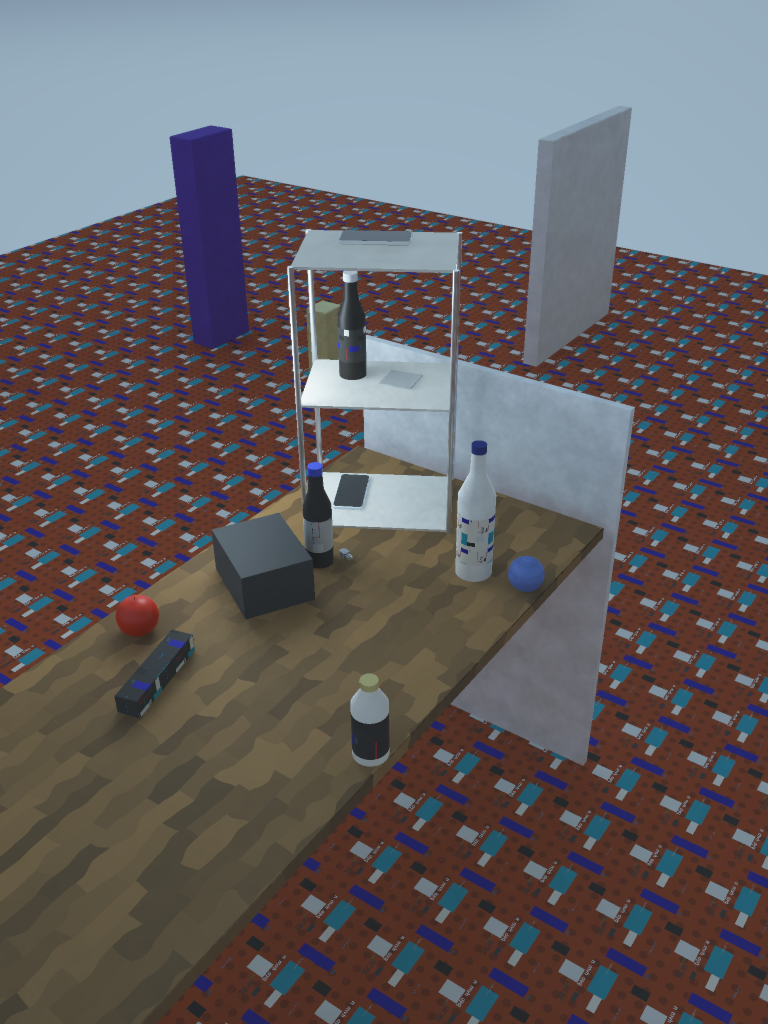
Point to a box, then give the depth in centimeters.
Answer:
(154, 674), 181.4 centimeters

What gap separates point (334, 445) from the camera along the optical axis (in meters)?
4.190

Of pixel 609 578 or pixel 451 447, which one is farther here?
pixel 609 578

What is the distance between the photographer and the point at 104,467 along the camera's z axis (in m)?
4.056

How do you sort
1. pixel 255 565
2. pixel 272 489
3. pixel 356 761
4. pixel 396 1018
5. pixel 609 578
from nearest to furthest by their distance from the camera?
pixel 356 761 < pixel 255 565 < pixel 396 1018 < pixel 609 578 < pixel 272 489

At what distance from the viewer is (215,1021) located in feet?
6.961

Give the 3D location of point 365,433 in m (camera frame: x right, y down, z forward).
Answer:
(-0.047, -0.201, 2.620)

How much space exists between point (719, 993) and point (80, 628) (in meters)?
2.066

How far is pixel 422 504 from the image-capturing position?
2.344 metres

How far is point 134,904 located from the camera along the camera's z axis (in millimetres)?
1461

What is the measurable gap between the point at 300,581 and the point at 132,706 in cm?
41.8

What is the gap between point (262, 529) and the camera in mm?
2092

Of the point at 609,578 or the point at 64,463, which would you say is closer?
the point at 609,578

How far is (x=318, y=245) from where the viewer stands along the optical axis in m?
2.067

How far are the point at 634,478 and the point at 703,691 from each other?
1194mm

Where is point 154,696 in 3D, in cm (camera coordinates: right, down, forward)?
(-40.6, 32.6, 181.2)

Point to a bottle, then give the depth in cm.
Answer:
[370, 723], 162.6 cm

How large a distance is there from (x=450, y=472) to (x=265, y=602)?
48.3 cm

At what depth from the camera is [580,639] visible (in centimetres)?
251.2
